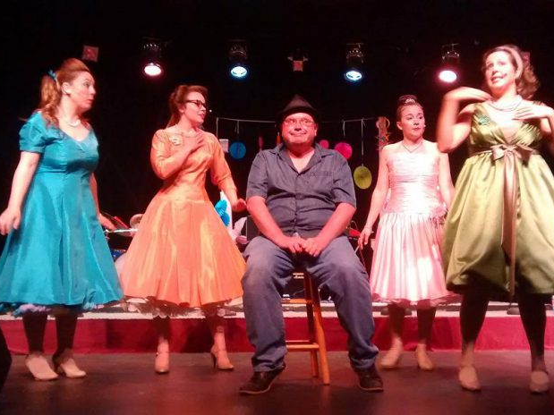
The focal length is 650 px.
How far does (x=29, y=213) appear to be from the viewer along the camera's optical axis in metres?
3.12

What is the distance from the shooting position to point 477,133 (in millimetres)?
2926

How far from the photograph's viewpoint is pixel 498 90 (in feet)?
9.74

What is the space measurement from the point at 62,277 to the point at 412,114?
212cm

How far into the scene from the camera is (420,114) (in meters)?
3.77

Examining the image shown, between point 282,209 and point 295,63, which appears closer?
point 282,209

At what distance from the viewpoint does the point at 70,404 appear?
2.46 meters

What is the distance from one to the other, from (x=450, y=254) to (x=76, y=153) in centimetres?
186

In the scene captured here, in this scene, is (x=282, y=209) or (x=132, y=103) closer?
(x=282, y=209)

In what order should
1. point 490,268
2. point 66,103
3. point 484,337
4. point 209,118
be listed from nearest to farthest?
point 490,268
point 66,103
point 484,337
point 209,118

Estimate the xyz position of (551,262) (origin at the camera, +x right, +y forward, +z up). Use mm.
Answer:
(1137, 2659, -228)

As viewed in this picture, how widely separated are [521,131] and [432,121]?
517 centimetres

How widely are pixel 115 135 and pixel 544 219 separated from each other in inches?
227

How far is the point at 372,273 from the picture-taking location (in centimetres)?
368

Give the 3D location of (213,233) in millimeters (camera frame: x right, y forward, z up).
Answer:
(-341, 3472, -142)

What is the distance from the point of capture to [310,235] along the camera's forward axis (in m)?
3.05

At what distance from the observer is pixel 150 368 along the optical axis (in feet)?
11.4

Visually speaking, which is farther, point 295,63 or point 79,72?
point 295,63

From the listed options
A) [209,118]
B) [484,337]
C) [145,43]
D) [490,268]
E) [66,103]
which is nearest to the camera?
[490,268]

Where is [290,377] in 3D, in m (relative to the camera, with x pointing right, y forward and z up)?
(0.07, 3.15, -0.83)

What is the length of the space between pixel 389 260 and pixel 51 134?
191 cm

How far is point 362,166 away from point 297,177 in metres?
5.49

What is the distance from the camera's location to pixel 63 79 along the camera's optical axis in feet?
11.0
